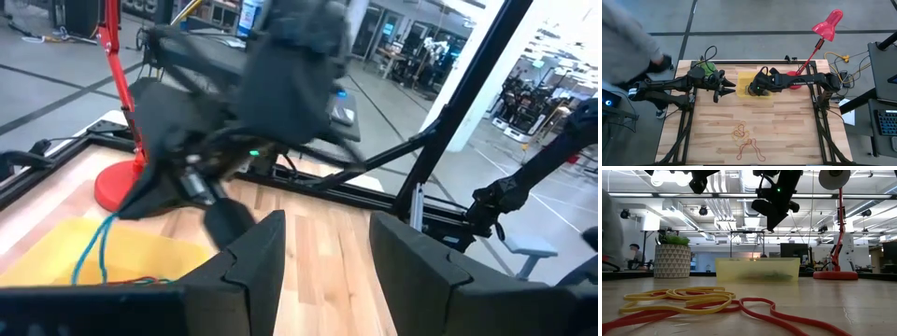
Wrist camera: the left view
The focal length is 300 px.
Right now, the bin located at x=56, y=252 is 0.429 m from the gripper tips.
